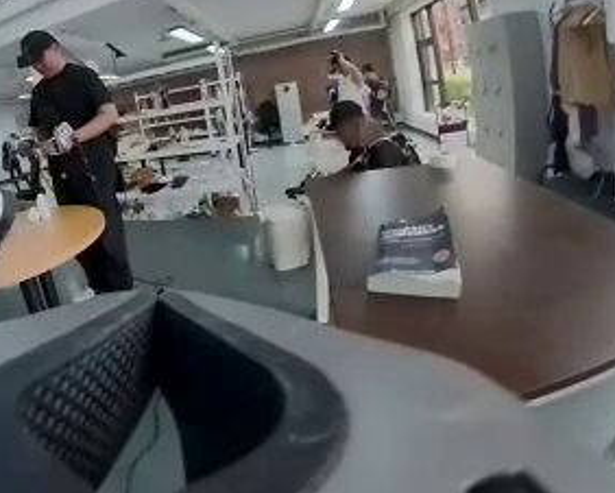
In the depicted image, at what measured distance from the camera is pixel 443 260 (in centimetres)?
73.5

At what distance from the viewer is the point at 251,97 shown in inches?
244.75

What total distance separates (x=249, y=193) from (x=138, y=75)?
1.70m

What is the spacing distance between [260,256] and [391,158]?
118.5cm

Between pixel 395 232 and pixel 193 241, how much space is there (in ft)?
7.56

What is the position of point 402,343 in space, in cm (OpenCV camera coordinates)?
(16.6, 16.7, 62.8)

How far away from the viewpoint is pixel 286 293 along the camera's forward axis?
2.11m

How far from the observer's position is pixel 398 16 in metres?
5.74

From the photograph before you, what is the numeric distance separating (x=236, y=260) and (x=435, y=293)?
6.387 feet

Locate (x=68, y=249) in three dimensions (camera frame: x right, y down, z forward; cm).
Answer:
(-83.7, 6.3, 101.0)

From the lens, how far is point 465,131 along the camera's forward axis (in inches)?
199.33

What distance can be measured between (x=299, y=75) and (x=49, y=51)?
5648 mm

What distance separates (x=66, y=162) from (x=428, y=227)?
1.79m

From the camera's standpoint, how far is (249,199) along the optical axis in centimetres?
347.1

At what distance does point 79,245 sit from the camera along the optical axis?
105.0cm

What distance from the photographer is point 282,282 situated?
222.7 cm

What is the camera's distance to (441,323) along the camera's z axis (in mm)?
664

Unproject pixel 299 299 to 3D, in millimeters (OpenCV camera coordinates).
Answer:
(-38, 305, 2044)
